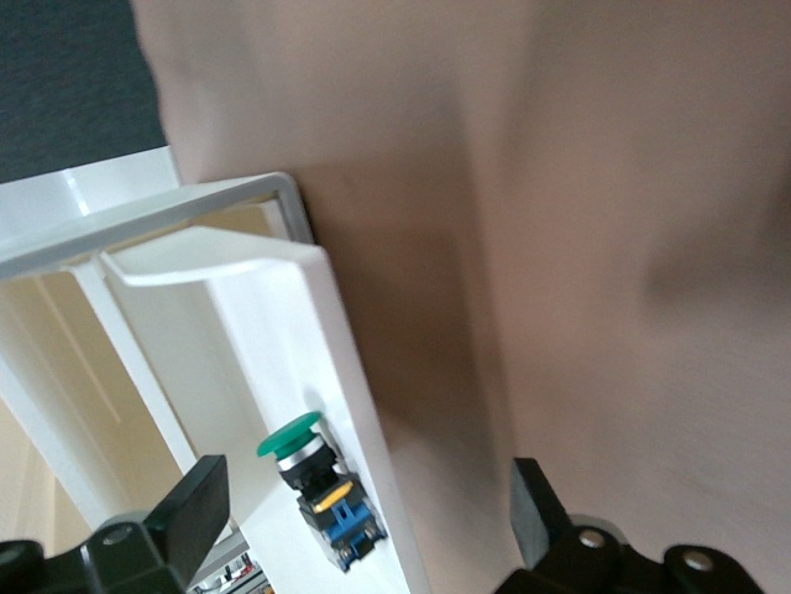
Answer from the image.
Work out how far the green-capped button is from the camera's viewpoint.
25.6 centimeters

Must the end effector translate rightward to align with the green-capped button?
no

